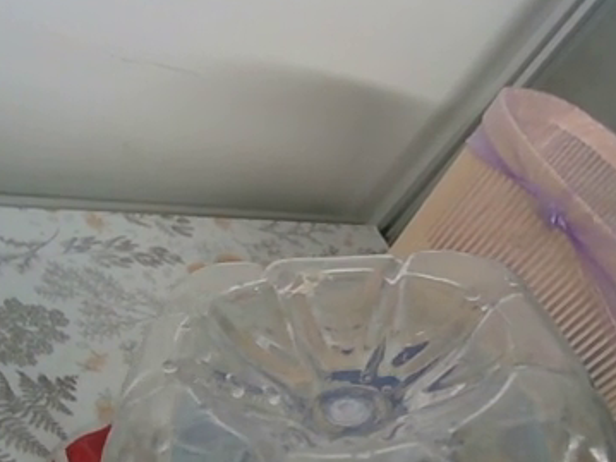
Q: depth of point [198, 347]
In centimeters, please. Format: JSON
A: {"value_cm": 7.5}
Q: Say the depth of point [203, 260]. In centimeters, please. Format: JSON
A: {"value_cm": 64.8}
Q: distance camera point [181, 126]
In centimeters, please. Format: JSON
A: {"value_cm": 68.0}
